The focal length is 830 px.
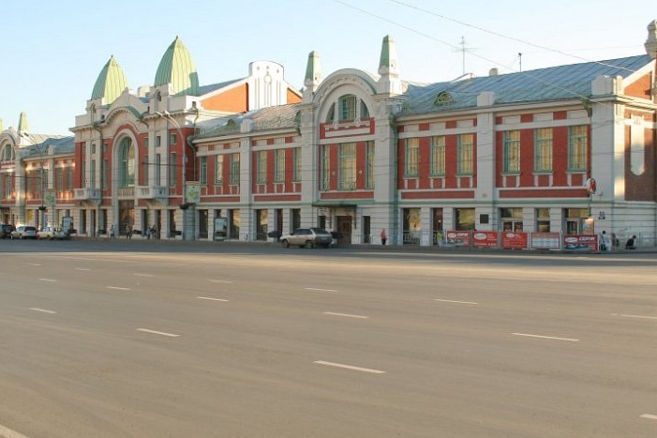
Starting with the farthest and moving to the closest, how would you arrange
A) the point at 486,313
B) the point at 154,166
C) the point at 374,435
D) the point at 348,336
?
the point at 154,166, the point at 486,313, the point at 348,336, the point at 374,435

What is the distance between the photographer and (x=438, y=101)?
54.3 meters

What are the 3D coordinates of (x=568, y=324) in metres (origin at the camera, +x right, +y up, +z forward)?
(3.99, -1.76, 13.85)

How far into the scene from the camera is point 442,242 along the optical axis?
173 ft

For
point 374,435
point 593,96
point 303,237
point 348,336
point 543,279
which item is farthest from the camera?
point 303,237

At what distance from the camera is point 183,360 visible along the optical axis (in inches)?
420

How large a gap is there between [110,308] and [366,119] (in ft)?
140

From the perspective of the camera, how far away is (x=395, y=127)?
5624 centimetres

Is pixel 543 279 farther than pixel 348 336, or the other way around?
pixel 543 279

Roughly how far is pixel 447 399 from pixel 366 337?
14.3ft

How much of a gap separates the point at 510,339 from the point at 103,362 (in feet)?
19.1

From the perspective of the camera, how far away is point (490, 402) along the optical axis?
814 centimetres

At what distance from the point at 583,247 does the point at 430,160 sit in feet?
42.6

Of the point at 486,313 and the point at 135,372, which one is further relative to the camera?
the point at 486,313

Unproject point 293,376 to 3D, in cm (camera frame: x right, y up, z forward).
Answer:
(-40, -181, 955)

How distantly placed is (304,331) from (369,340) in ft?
4.54

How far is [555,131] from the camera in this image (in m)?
48.5

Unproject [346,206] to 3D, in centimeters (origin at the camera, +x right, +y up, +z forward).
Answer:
(128, 87, 5957)

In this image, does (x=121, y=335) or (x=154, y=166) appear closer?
(x=121, y=335)

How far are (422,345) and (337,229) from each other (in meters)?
49.1

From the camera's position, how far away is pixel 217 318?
589 inches

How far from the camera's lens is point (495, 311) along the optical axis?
15.8 meters

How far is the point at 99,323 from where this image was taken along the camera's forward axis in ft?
47.4
